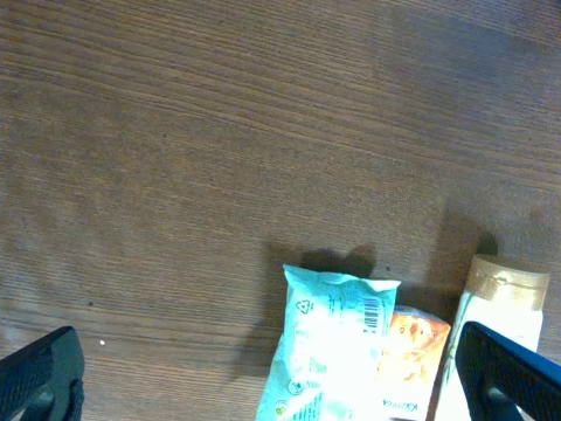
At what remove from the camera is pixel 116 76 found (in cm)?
24.8

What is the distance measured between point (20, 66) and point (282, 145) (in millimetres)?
178

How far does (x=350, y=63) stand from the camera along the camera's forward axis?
0.268 metres

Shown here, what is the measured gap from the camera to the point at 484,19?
27.8 centimetres

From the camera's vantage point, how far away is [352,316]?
0.811ft

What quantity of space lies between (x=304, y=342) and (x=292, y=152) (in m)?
0.128

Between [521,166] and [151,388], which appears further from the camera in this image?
[521,166]

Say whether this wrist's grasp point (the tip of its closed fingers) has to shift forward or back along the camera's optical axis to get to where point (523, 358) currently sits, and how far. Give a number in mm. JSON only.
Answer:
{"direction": "back", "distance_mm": 19}

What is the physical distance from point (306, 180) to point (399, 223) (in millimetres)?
77

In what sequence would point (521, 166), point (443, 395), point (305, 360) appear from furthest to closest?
point (521, 166) → point (443, 395) → point (305, 360)

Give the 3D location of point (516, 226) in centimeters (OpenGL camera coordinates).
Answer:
(18.3, -1.2, -29.7)

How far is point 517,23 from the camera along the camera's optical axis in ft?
0.923

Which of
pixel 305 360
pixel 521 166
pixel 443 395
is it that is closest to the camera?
pixel 305 360

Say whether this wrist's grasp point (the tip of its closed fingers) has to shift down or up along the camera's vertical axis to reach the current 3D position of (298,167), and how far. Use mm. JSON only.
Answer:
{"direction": "up", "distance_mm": 64}

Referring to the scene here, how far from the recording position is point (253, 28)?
0.257 meters

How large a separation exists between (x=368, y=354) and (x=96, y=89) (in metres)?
0.252

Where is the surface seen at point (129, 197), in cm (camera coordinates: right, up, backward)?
(-10.3, 0.9, -25.6)

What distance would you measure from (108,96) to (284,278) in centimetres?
17.4

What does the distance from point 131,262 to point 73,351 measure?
178 millimetres

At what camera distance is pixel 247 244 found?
0.270m

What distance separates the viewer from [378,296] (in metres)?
0.260

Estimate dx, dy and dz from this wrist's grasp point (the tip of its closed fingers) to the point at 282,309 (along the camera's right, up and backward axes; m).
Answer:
(0.004, -0.038, -0.183)

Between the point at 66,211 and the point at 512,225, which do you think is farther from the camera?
the point at 512,225

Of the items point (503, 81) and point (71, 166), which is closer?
point (71, 166)

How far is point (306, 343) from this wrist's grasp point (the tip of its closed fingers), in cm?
16.1

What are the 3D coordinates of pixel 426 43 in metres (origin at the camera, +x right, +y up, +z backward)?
(0.104, 0.120, -0.274)

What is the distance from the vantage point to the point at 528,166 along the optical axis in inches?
11.58
